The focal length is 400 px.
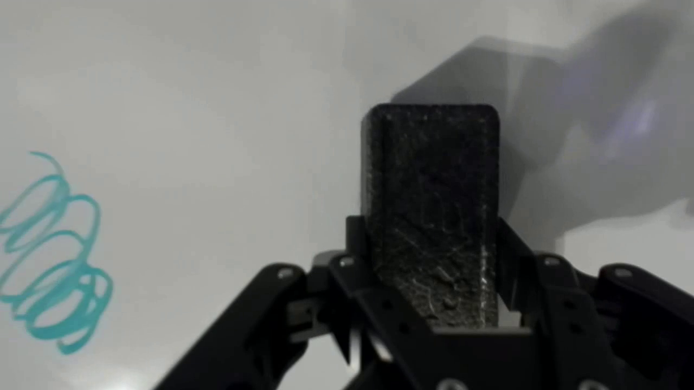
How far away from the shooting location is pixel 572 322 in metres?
0.090

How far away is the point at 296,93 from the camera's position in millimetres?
171

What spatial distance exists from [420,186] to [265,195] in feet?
0.239

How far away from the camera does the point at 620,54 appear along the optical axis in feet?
0.509

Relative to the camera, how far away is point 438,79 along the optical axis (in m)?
0.164

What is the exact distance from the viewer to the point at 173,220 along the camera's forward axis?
184 mm

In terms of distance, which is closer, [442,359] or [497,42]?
[442,359]

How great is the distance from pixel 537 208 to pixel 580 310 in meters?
0.079

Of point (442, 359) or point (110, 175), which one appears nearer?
point (442, 359)

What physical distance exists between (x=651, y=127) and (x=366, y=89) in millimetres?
113

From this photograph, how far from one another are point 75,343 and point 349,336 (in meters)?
0.165

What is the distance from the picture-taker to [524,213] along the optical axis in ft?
0.546

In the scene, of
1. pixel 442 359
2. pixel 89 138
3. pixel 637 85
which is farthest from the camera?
pixel 89 138

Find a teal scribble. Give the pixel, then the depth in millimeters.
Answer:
(59, 271), 193 millimeters

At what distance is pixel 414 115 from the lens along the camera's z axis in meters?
0.138

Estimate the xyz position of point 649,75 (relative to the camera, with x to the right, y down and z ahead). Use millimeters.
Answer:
(117, -47, 155)

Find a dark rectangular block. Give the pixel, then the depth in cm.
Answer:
(433,173), 14.0 cm

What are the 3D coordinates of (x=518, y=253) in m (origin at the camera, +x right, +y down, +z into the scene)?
(0.056, 0.019, 0.133)

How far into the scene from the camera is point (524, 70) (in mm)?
160
